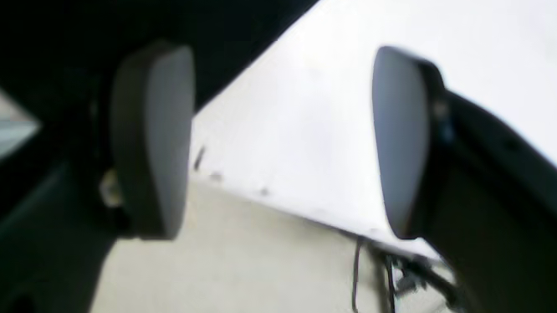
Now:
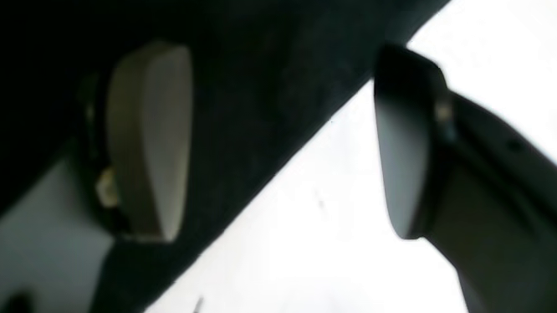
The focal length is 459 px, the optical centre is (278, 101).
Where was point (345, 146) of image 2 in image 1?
[338, 20]
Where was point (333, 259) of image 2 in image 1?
[324, 122]
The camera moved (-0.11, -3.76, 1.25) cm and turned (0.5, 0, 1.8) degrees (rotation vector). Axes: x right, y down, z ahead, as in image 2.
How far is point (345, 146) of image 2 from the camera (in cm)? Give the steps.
In image 1: (338, 20)
Lens distortion: small
With the camera's turn undone = (338, 20) rotated by (-0.5, 0, -1.8) degrees = (335, 22)
Parallax in y = 22 - 146 = -124 px
Pixels from centre = 22 - 101 = -79 px
Depth = (focal length · move down - pixels from centre · move ahead) / parallax = (459 · (-3.76) - (-79) · 1.25) / (-124) = (-1725.84 - (-98.75)) / (-124) = -1627.09 / (-124) = 13.1 cm
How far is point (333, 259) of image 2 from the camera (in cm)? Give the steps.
In image 1: (324, 122)
Lens distortion: small
With the camera's turn undone = (324, 122) rotated by (-0.5, 0, -1.8) degrees = (325, 125)
Parallax in y = 125 - 259 = -134 px
Pixels from centre = 125 - 101 = 24 px
Depth = (focal length · move down - pixels from centre · move ahead) / parallax = (459 · (-3.76) - 24 · 1.25) / (-134) = (-1725.84 - 30) / (-134) = -1755.84 / (-134) = 13.1 cm
